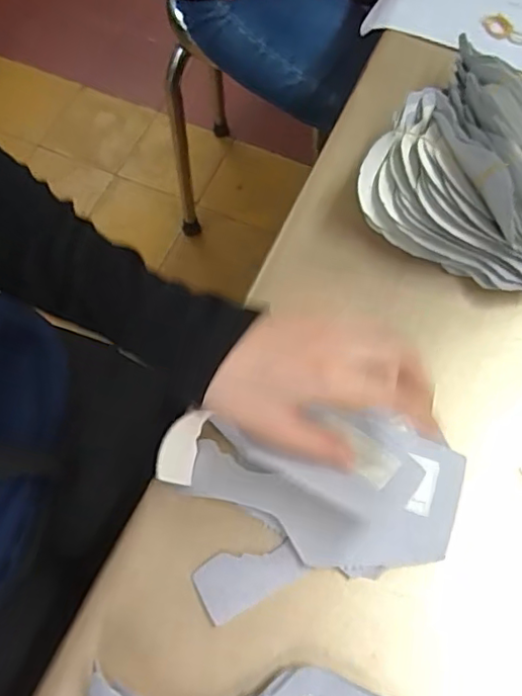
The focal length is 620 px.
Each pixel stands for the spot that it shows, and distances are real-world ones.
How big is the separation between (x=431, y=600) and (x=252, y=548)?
11.4cm

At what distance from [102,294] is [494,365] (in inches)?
10.50

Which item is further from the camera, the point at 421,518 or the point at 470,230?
the point at 470,230

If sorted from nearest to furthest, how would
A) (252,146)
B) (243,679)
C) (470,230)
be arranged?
1. (243,679)
2. (470,230)
3. (252,146)

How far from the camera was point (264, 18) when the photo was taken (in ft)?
2.345

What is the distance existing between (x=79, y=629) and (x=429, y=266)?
0.334 m

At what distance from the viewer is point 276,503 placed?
0.383 metres

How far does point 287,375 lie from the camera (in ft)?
1.024

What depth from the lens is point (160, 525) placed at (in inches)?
15.34

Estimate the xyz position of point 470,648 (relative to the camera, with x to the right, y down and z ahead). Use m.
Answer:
(0.127, 0.180, 0.369)

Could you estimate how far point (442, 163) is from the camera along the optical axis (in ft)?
1.426

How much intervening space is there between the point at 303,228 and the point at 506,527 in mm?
256

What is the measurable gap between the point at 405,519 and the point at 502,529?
69mm

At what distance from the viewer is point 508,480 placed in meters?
0.399

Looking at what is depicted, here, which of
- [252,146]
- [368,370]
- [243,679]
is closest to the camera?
[368,370]

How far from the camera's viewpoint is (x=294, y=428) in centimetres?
33.0

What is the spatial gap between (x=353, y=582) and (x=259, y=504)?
74mm

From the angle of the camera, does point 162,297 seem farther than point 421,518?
No

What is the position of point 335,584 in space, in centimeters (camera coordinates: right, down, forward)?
(4.7, 14.3, 37.9)

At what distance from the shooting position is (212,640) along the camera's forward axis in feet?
1.215

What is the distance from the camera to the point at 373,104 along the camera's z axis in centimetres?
51.1

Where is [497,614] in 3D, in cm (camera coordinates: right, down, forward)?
(14.7, 16.4, 37.6)
